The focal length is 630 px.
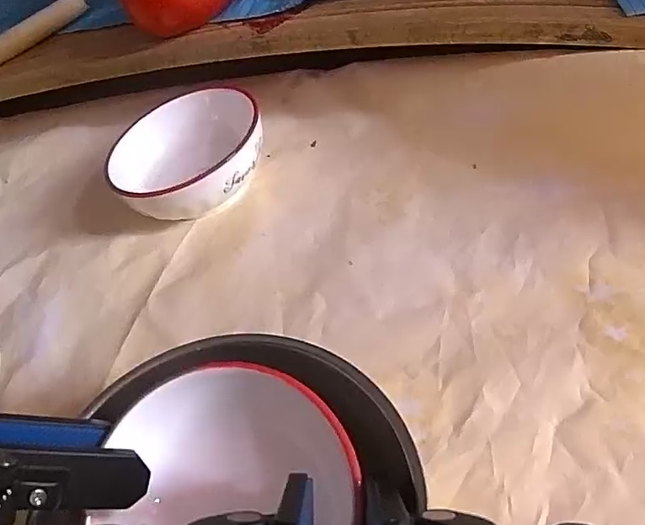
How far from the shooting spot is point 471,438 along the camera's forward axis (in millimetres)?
201

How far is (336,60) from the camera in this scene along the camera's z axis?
0.345m

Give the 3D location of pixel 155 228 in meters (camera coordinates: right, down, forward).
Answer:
(-0.090, -0.019, 0.328)

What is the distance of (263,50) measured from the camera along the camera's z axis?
312 mm

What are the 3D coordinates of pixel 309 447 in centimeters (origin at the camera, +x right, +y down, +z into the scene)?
(-0.3, 4.5, 14.8)

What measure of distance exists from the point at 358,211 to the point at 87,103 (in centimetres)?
24.7

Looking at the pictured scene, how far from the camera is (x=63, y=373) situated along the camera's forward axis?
27.6 centimetres

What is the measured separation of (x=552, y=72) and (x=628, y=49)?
0.037 m

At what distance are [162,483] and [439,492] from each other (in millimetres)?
89

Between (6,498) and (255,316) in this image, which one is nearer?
(6,498)

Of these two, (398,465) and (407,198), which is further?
(407,198)

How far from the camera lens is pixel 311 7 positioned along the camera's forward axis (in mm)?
310

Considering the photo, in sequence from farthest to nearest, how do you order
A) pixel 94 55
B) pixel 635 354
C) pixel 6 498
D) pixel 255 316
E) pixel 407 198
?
pixel 94 55 > pixel 407 198 > pixel 255 316 > pixel 635 354 > pixel 6 498

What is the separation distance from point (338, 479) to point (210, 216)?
20.9cm

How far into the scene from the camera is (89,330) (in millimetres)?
290

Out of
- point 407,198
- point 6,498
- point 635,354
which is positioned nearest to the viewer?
point 6,498

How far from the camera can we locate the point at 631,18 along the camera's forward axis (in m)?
0.237

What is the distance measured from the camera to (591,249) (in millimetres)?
241

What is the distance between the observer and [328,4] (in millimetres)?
306

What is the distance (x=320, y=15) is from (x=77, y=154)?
20.1 cm

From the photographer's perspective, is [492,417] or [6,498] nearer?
[6,498]

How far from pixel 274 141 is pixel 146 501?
232mm

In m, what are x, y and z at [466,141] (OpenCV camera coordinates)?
(0.070, -0.061, 0.298)
